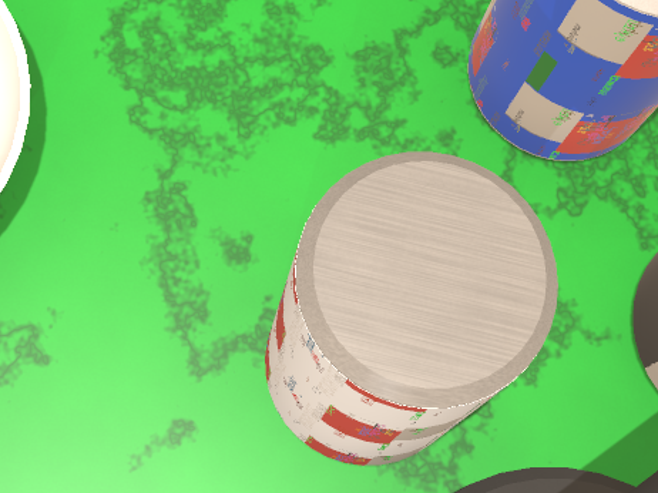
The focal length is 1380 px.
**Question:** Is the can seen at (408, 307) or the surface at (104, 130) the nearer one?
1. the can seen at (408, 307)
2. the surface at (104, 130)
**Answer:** 1

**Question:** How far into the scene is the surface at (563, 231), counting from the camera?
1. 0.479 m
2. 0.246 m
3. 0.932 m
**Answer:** 1

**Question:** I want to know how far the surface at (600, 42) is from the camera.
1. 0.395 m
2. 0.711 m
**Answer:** 1

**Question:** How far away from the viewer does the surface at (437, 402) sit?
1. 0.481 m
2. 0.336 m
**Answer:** 2

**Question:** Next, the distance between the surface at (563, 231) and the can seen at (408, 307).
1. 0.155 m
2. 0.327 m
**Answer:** 1

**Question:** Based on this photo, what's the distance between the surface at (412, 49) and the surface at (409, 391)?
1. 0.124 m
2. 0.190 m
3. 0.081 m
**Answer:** 2

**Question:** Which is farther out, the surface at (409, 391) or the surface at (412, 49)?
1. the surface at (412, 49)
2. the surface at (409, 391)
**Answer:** 1

